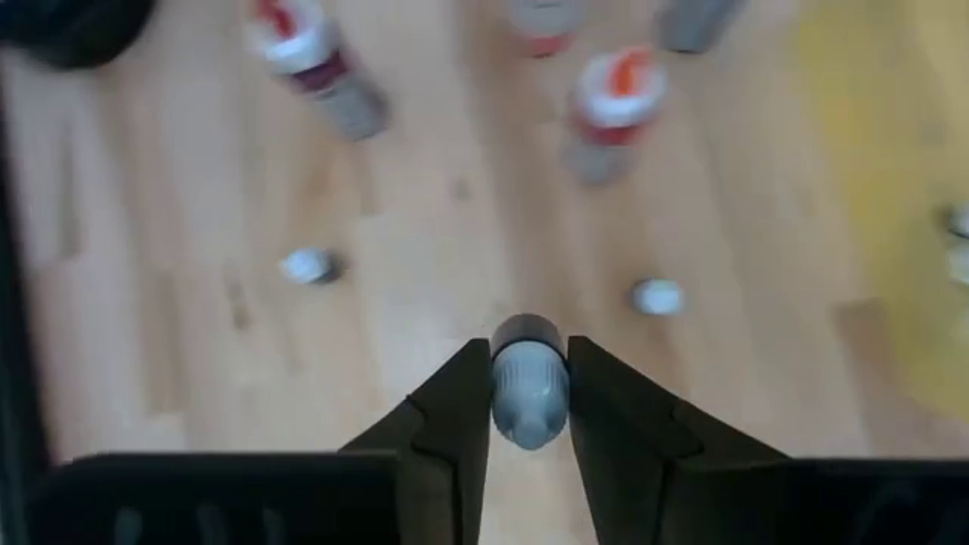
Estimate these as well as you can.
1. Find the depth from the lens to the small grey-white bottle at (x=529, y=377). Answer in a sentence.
The depth is 92 mm.
